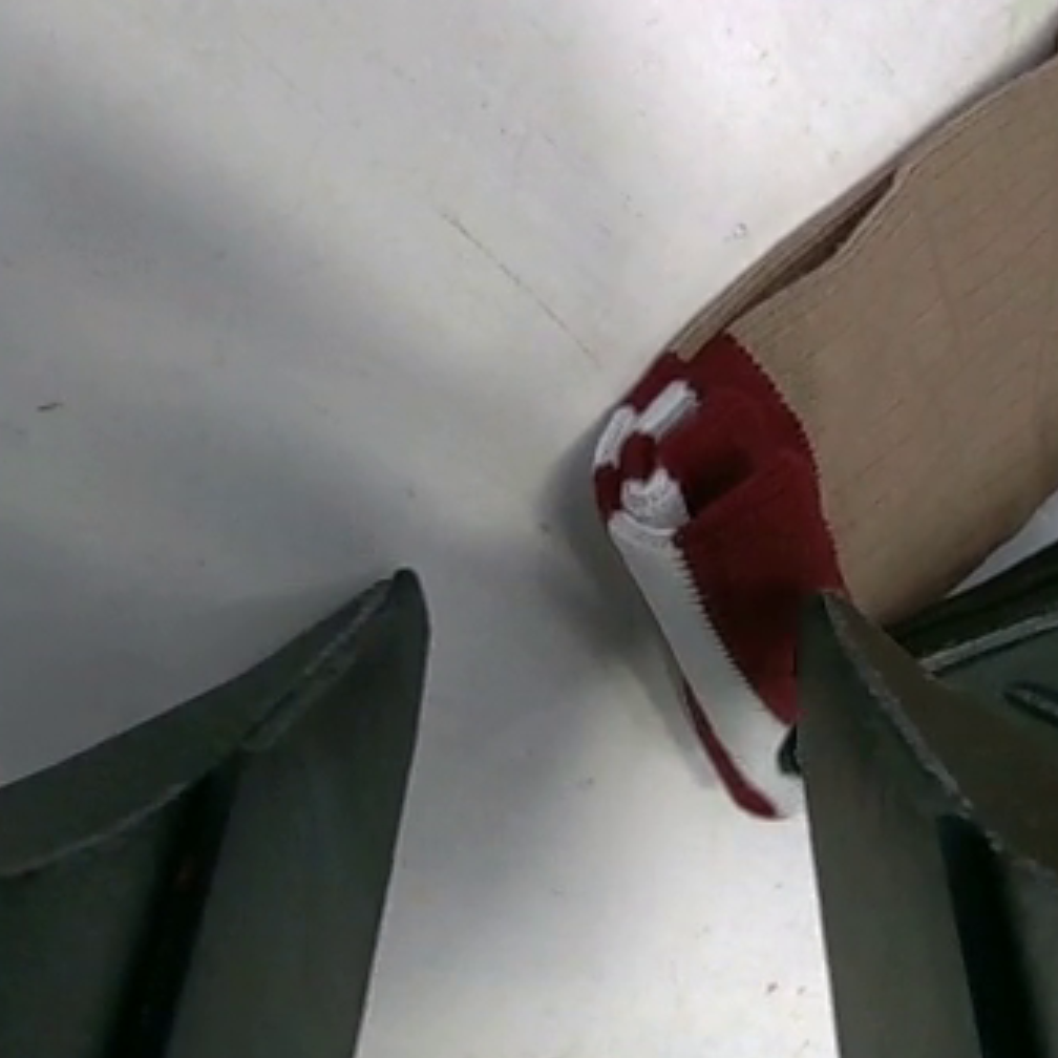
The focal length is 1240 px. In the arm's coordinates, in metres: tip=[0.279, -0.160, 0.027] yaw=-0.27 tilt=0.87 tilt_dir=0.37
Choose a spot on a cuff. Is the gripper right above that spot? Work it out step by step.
Cuff: pixel (722, 505)
Spot straight below the gripper: (513, 559)
Offset right in the picture ~ 0.015 m
Offset up in the picture ~ 0.010 m
Picture right, in the arm's axes = (cos(yaw), sin(yaw)) = (cos(-0.27), sin(-0.27)) = (0.964, -0.267)
Picture up, in the arm's axes = (-sin(yaw), cos(yaw)) = (0.267, 0.964)
Move = offset right * picture right + offset up * picture up = 0.015 * (0.964, -0.267) + 0.010 * (0.267, 0.964) = (0.017, 0.006) m
New position = tip + move = (0.279, -0.160) + (0.017, 0.006) = (0.296, -0.154) m
Distance to move = sqrt(0.017**2 + 0.006**2) = 0.018 m
Lined up (within 0.02 m)? 0.018 < 0.02, so yes
